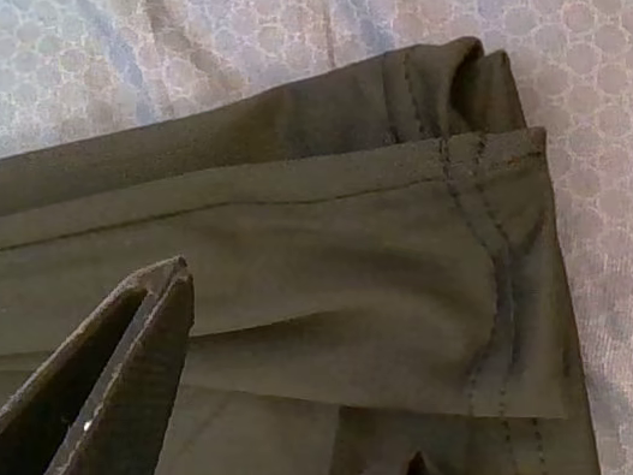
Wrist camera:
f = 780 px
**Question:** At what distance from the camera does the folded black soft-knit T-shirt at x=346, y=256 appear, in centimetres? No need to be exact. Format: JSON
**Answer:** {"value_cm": 18}

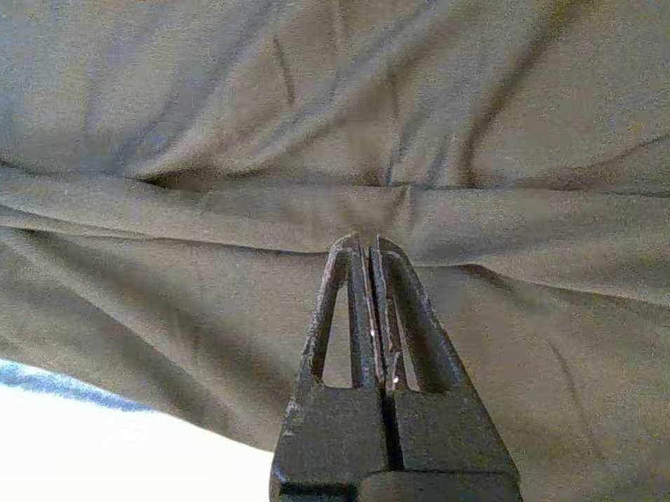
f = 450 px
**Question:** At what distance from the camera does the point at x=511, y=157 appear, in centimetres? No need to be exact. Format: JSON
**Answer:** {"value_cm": 15}

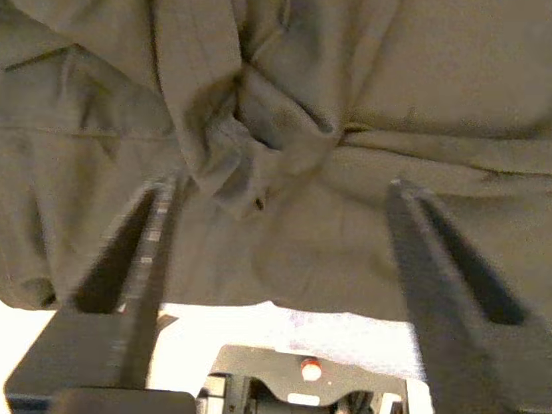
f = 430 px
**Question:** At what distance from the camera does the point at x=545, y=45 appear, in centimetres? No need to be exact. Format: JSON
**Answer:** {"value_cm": 20}

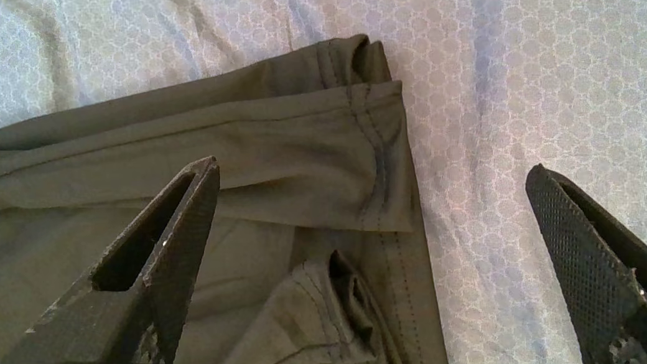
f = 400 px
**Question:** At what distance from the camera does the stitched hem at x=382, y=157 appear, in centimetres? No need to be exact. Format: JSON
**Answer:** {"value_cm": 17}

